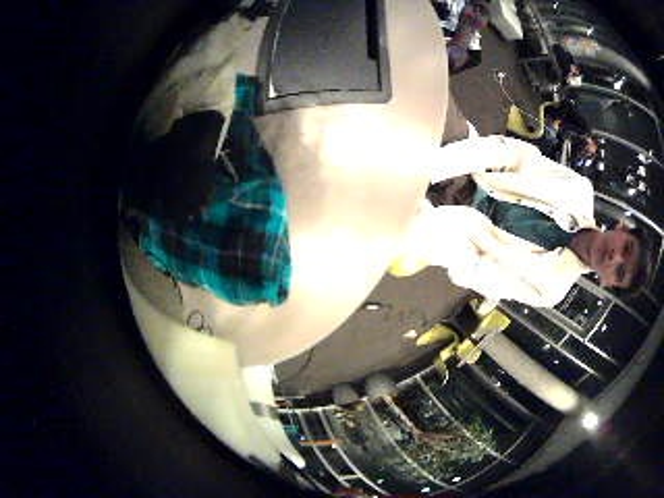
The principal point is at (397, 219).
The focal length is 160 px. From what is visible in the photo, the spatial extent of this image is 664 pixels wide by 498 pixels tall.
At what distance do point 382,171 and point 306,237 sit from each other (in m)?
0.11

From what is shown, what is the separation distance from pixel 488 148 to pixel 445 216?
0.813 ft

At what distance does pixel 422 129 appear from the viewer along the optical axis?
177mm

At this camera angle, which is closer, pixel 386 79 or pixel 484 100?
pixel 386 79

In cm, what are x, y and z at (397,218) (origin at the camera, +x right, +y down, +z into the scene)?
(-0.1, -0.1, 20.2)

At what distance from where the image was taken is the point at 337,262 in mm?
178

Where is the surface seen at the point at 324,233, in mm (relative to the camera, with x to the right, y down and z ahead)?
(-80, 15, 159)

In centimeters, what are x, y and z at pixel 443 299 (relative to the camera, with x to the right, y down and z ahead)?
(60.2, 108.5, 191.5)

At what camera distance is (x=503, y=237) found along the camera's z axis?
0.41 meters

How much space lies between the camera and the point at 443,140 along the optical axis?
0.41 metres

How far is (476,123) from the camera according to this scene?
1132 millimetres

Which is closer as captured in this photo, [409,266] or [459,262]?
[459,262]

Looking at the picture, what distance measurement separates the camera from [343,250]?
0.18 m

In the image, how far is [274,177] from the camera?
10.7 cm

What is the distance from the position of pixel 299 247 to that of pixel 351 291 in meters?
0.10

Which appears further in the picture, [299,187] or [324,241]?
[324,241]

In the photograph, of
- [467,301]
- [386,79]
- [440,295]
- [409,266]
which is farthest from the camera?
[467,301]

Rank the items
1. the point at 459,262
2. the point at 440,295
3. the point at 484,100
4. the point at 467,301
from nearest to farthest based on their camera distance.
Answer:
the point at 459,262 → the point at 484,100 → the point at 440,295 → the point at 467,301

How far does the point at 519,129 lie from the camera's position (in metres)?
1.31

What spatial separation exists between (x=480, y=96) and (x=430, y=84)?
146.7 cm

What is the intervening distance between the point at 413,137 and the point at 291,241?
0.18 meters

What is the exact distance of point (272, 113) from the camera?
95 millimetres

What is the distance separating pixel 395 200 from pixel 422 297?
173.1 centimetres
